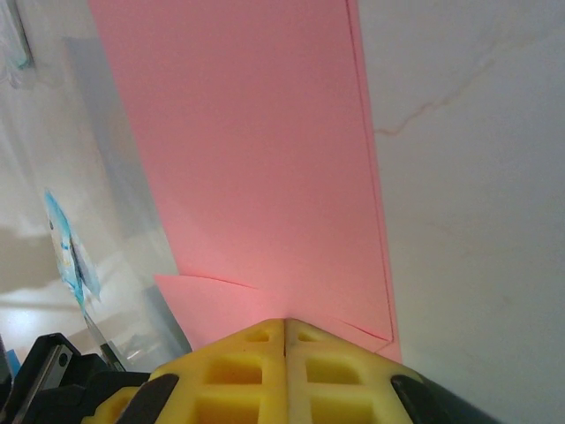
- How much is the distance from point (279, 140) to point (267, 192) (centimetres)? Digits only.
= 1.3
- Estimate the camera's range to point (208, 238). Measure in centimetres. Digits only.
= 10.8
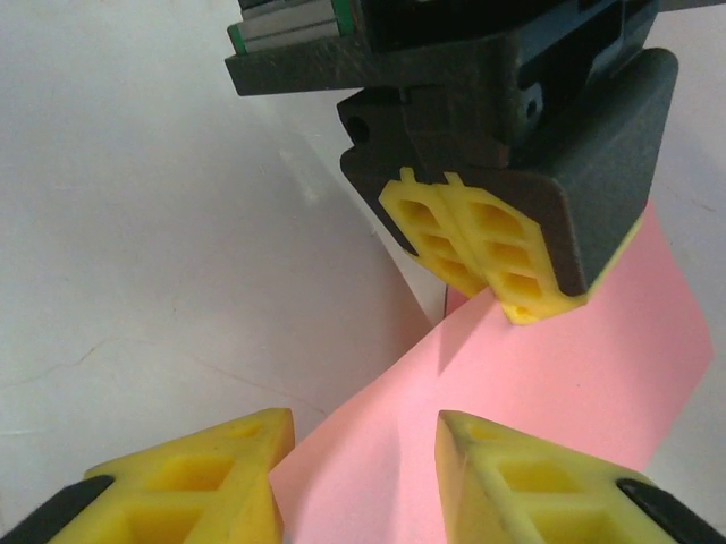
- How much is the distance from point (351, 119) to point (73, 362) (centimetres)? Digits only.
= 9.2
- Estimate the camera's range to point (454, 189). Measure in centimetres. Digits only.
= 8.6
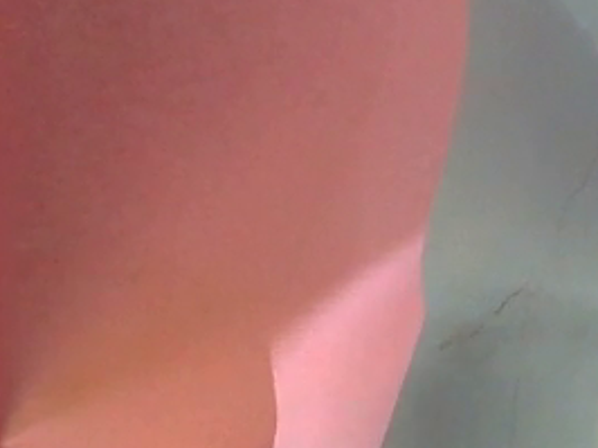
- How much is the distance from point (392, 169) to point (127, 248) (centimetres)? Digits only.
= 4.4
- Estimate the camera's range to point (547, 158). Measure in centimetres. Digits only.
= 16.9
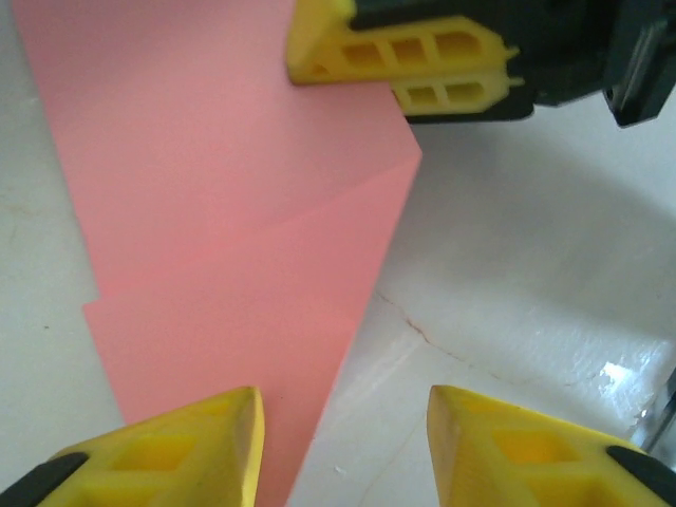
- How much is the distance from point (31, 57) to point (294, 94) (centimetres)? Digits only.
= 8.4
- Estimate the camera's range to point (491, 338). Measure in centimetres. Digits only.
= 18.1
